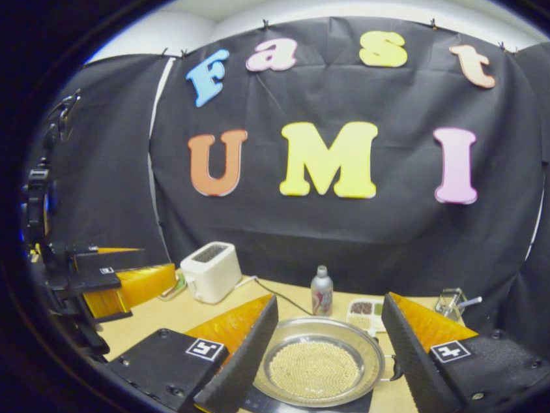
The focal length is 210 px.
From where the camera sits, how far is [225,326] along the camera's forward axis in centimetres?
10.0

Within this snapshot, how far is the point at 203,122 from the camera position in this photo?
887 mm

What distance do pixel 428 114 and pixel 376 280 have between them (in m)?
0.72

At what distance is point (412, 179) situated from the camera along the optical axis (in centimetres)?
56.9

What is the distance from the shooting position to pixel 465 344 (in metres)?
0.04

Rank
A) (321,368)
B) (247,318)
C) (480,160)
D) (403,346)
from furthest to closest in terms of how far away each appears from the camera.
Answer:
(480,160) → (321,368) → (247,318) → (403,346)

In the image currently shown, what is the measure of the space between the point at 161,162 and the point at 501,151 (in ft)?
5.05

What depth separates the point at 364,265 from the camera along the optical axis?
0.69 meters

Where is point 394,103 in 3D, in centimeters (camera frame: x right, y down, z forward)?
(37.8, -41.7, 55.9)

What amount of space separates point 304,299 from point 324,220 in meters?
0.33

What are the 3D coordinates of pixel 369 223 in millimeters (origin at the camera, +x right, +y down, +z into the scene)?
(313, 64, 656)

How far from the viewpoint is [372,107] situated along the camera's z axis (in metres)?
0.60

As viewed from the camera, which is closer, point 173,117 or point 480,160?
point 480,160

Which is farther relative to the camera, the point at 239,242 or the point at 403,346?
the point at 239,242

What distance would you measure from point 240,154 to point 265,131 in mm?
143

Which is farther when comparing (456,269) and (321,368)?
(456,269)

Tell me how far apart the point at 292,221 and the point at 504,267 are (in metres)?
0.90

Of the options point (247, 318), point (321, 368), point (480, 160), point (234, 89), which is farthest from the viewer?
point (234, 89)

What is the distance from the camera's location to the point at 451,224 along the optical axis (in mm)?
520

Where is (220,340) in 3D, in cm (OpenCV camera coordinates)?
(-3.3, 7.4, 8.3)

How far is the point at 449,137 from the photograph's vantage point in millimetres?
477

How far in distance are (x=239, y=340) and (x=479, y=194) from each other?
2.582 feet

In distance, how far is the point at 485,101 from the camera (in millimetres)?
365
